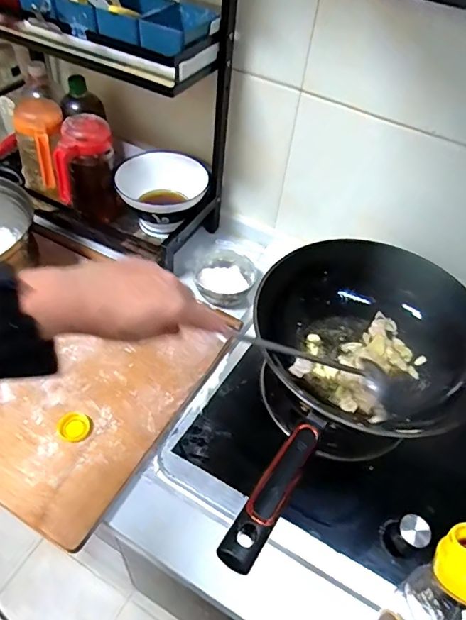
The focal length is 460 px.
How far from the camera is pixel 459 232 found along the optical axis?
0.882 metres

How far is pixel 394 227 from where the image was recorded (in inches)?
36.37

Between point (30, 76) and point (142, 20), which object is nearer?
point (142, 20)

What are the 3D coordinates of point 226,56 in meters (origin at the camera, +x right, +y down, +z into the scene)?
(-0.009, -0.392, 0.715)

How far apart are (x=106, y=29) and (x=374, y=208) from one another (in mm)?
559

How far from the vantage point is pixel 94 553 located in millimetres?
1253

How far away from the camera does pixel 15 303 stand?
33.0cm

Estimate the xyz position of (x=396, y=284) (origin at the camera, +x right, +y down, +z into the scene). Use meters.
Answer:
(0.256, -0.040, 0.725)

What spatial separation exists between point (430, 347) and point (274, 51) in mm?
513

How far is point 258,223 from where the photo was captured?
0.969 metres

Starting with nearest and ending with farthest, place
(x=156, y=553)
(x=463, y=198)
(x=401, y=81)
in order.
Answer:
(x=156, y=553) → (x=401, y=81) → (x=463, y=198)

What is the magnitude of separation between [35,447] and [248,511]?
34.1 cm

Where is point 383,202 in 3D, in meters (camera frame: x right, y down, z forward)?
(0.293, -0.209, 0.897)

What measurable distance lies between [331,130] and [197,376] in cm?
47.8

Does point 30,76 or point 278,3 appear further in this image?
point 30,76

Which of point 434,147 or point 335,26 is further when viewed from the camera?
point 434,147

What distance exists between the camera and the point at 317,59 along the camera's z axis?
700 mm

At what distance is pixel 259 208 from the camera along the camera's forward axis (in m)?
0.947

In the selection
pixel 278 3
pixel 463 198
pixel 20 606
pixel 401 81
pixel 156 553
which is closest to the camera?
pixel 156 553

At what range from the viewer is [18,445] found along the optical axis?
627 mm

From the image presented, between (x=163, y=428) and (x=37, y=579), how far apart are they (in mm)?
892

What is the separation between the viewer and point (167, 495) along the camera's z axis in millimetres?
637

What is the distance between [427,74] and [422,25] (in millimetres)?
74
